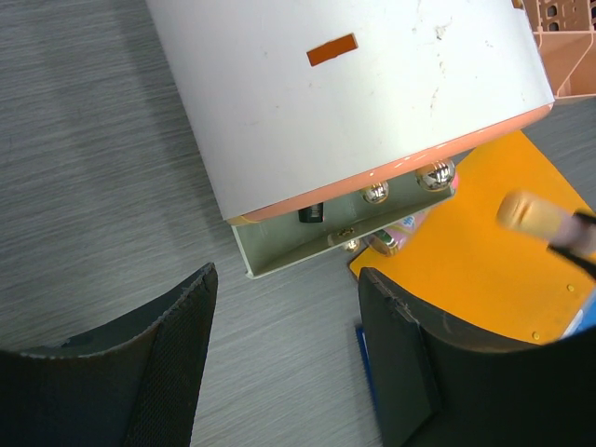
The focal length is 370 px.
Input: Point (2, 294) or point (440, 314): which one is nearer the camera? Answer in a sentence.
Output: Of point (2, 294) and point (440, 314), the one in front from the camera's view is point (440, 314).
Input: How far does point (18, 250) lie from the point of view of this shot? Answer in a sentence.
Output: The camera's distance to point (18, 250) comes out to 13.1 in.
Input: distance between point (34, 123) and point (440, 314)? Answer in a sentence.
Output: The vector from point (34, 123) to point (440, 314) has a length of 15.3 in.
Input: What distance is point (475, 142) from the camera at? Answer in a sentence.
Output: Looking through the camera, point (475, 142) is about 7.0 in away.
Input: Is point (34, 123) more remote from the camera than point (581, 293)? Yes or no?
Output: No.
Input: distance from camera to point (364, 393)? Answer in a sentence.
Output: In this image, the depth of point (364, 393) is roughly 17.3 in.
Input: How distant is point (475, 142) from point (18, 250)? Answer in a sentence.
Output: Measured point to point, point (18, 250) and point (475, 142) are 15.1 in apart.
Input: Find the distance between point (364, 393) and point (2, 294). Answer in a sentence.
Output: The segment joining point (364, 393) and point (2, 294) has a length of 15.4 in.
